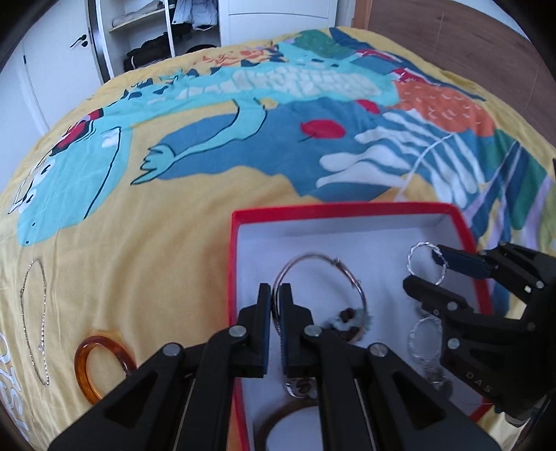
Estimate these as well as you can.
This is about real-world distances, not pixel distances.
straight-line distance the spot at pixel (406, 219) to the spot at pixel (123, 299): 25 cm
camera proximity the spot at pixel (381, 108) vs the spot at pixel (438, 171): the spot at pixel (438, 171)
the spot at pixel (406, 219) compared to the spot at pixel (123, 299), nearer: the spot at pixel (123, 299)
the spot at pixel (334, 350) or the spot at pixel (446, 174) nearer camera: the spot at pixel (334, 350)
